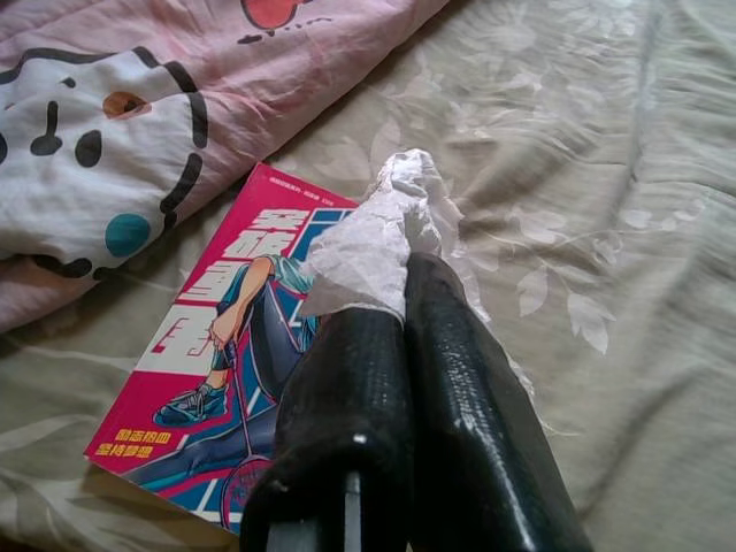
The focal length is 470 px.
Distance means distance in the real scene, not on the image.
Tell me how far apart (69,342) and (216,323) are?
81 millimetres

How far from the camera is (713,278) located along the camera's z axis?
0.920 ft

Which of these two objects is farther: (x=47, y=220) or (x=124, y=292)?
(x=124, y=292)

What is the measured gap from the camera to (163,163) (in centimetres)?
24.7

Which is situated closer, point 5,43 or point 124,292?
point 124,292

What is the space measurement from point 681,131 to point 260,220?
29.8 cm

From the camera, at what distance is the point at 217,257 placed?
10.10 inches

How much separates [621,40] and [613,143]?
9.7 centimetres

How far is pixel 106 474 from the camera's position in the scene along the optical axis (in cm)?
22.6

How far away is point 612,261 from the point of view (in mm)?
282

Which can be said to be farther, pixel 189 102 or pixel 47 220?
pixel 189 102

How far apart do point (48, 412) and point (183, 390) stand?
74 millimetres

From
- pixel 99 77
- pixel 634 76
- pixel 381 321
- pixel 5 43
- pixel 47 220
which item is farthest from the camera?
pixel 634 76

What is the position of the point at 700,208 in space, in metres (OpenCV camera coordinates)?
(0.220, -0.042, 0.298)

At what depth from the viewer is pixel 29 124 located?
248mm

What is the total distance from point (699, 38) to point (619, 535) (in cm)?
36.1

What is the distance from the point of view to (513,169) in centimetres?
29.5

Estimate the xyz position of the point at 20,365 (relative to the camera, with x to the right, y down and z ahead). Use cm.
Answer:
(-18.2, 4.9, 24.0)

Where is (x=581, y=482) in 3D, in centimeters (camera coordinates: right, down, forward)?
(10.9, 10.6, 23.0)

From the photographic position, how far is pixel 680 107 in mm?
328

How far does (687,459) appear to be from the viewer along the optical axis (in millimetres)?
243

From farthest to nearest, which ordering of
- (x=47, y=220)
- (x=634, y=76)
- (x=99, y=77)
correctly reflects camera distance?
(x=634, y=76), (x=99, y=77), (x=47, y=220)

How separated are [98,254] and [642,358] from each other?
0.989 feet
